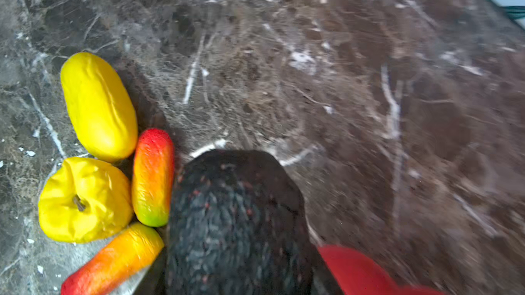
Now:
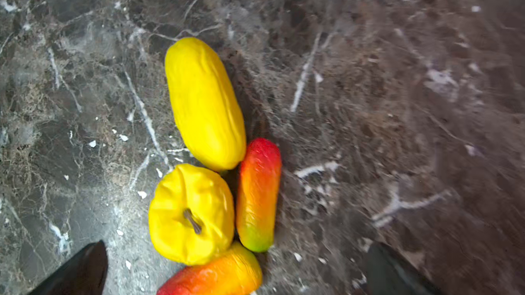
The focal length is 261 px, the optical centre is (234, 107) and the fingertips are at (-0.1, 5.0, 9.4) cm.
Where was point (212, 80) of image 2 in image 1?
[97, 83]
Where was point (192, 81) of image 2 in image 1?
[79, 88]
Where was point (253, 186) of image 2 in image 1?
[143, 168]
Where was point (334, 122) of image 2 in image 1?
[220, 106]
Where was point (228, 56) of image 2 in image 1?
[126, 66]
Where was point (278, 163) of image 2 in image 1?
[167, 145]
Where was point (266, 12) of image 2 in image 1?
[157, 24]
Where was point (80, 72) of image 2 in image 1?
out of view
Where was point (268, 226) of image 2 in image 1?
[158, 199]
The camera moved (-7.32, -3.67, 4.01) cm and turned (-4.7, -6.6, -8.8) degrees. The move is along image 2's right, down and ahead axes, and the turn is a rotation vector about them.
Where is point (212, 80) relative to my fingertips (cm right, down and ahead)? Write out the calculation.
Match in image 1: (97, 83)
Lens distortion: small
Without the rotation = (97, 83) rotated by (4.7, 6.6, 8.8) degrees = (138, 45)
Disparity in x = 138 - 212 = -74 px
Pixels from centre = 138 - 234 = -96 px
Depth = (focal length * move right - pixels from centre * move ahead) / disparity = (261 * (-7.32) - (-96) * 4.01) / (-74) = (-1910.52 - (-384.96)) / (-74) = -1525.56 / (-74) = 20.6 cm
Right of the camera = (x - centre x) * depth / focal length = (212 - 234) * 20.6 / 261 = -1.7 cm
Down from the camera = (y - centre y) * depth / focal length = (80 - 107) * 20.6 / 261 = -2.1 cm
From the fingertips = (right, down, depth) - fingertips = (-1.7, -2.1, 20.6) - (-0.1, 5.0, 9.4) = (-1.6, -7.1, 11.2) cm
Between the fingers? no
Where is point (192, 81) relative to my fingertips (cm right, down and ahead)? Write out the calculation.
Match in image 1: (79, 88)
Lens distortion: small
Without the rotation = (79, 88) rotated by (4.7, 6.6, 8.8) degrees = (122, 48)
Disparity in x = 122 - 192 = -70 px
Pixels from centre = 122 - 234 = -112 px
Depth = (focal length * move right - pixels from centre * move ahead) / disparity = (261 * (-7.32) - (-112) * 4.01) / (-70) = (-1910.52 - (-449.12)) / (-70) = -1461.4 / (-70) = 20.9 cm
Right of the camera: about -3.4 cm
Down from the camera: about -1.9 cm
From the fingertips = (right, down, depth) - fingertips = (-3.4, -1.9, 20.9) - (-0.1, 5.0, 9.4) = (-3.3, -6.9, 11.5) cm
Between the fingers? no
